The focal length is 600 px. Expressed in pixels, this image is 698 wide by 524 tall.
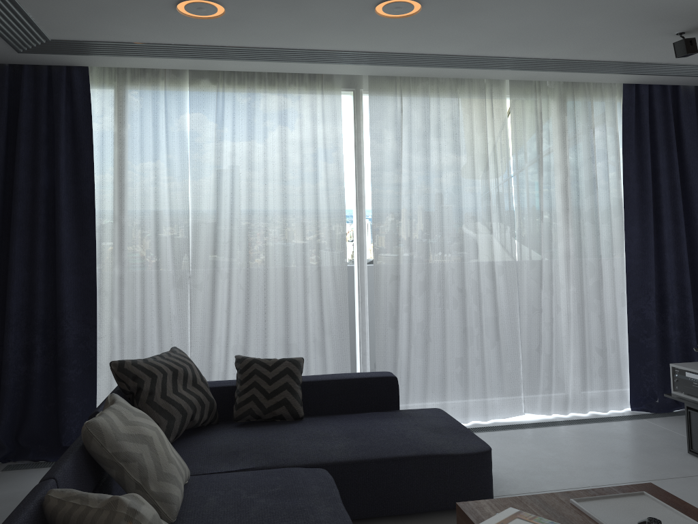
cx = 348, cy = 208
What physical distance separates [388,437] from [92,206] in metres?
2.45

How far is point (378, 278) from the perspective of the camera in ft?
14.3

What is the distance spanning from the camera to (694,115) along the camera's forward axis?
4.88m

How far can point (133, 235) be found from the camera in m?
4.15

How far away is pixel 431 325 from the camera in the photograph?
4385 millimetres

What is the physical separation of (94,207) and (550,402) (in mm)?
3554

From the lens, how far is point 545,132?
185 inches

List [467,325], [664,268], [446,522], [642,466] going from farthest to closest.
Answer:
[664,268] → [467,325] → [642,466] → [446,522]

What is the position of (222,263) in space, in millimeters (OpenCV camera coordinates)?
(-891, 386, 4242)

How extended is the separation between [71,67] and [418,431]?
3.21 meters

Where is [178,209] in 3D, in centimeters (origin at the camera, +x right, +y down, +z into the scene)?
(-119, 1, 420)

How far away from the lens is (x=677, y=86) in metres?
4.90

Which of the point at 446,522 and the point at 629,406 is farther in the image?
the point at 629,406

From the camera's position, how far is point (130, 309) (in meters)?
4.09

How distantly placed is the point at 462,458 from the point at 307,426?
0.85 meters

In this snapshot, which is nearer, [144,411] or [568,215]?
[144,411]

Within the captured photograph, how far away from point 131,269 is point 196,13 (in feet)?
6.06

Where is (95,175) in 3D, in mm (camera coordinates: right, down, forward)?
(-1742, -223, 4130)

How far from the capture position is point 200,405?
128 inches

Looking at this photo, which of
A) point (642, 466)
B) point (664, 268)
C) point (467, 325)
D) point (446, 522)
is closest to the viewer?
point (446, 522)

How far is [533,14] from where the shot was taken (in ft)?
10.9

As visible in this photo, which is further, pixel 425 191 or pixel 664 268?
pixel 664 268

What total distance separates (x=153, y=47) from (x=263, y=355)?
2158 millimetres
